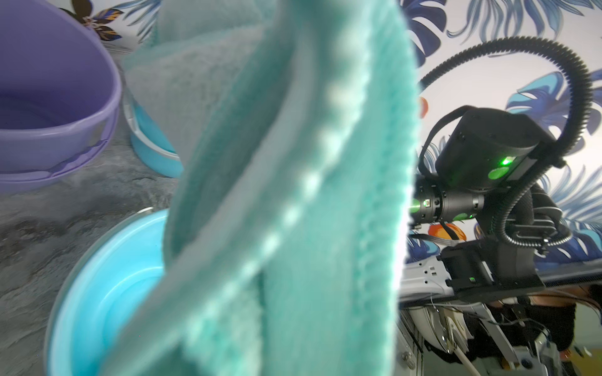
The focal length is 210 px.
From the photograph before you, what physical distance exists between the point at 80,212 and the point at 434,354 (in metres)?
0.459

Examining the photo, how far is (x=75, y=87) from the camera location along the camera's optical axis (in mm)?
323

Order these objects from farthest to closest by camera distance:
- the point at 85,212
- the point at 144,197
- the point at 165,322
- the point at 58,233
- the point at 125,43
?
the point at 125,43, the point at 144,197, the point at 85,212, the point at 58,233, the point at 165,322

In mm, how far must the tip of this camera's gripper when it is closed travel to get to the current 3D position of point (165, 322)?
53

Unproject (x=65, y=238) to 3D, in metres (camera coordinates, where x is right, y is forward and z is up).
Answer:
(-0.333, 0.302, -0.079)

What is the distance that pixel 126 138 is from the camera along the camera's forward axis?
42.1 cm

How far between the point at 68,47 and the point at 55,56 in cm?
2.9

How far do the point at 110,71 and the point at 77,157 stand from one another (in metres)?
0.124

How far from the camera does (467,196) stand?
0.215 meters

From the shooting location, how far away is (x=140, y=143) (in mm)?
379

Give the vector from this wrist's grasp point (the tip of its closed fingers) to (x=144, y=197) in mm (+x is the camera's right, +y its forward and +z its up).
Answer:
(-293, 309, 20)

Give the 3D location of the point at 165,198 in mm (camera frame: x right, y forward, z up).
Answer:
(-271, 433, -35)

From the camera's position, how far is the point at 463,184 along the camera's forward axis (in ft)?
0.693

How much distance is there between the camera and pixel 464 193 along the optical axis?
8.46 inches

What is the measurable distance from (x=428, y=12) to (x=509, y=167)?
536mm

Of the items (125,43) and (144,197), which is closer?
(144,197)

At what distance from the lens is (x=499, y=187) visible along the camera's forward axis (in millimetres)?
203

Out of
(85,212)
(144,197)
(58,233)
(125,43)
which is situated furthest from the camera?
(125,43)

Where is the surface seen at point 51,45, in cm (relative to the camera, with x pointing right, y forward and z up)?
(-34.4, 29.3, 17.7)

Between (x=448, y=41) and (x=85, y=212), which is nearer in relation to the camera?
(x=85, y=212)

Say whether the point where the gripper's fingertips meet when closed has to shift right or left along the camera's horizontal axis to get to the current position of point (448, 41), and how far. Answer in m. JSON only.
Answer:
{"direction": "right", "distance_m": 0.383}

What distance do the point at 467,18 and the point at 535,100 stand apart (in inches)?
10.10

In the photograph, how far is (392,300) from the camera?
2.47 inches

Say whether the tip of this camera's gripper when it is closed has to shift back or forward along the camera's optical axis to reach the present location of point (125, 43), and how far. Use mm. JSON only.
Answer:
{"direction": "forward", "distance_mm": 400}

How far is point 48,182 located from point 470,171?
538 millimetres

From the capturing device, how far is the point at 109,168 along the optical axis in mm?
377
